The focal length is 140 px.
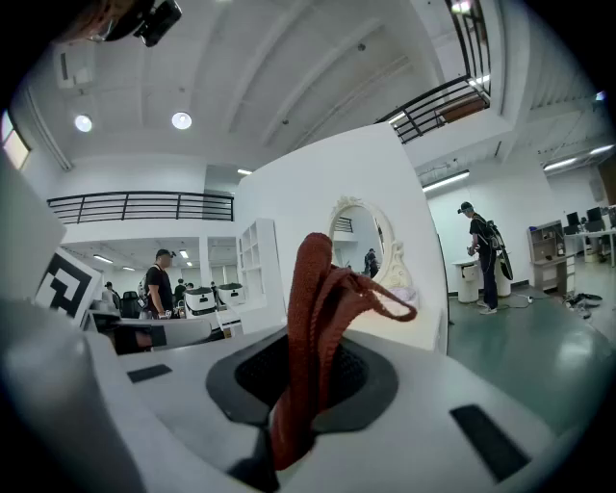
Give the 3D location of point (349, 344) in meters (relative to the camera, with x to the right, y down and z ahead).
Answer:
(0.023, 0.054, 0.072)

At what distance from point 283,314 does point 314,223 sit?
3.881ft

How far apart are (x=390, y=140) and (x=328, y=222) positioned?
29.95 inches

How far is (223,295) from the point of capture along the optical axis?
2.51 metres

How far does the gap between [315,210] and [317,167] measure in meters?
0.43

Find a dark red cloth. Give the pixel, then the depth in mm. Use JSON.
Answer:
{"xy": [313, 327], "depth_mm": 82}

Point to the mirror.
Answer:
[358, 231]

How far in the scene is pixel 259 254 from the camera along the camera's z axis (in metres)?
1.73

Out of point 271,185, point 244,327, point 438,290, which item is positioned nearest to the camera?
point 438,290

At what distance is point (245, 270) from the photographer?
2.15 metres

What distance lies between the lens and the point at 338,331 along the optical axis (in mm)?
77

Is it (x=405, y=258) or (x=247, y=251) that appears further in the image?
(x=247, y=251)

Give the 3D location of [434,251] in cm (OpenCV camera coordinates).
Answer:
(66.7, 2.2, 63.1)

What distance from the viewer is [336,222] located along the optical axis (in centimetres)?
116.0

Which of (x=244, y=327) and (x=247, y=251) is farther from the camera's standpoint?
(x=247, y=251)

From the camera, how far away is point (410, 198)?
71.9 centimetres

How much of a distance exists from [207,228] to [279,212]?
2.40 meters

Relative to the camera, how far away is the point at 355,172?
0.98m

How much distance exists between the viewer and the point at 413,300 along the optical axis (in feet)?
2.04
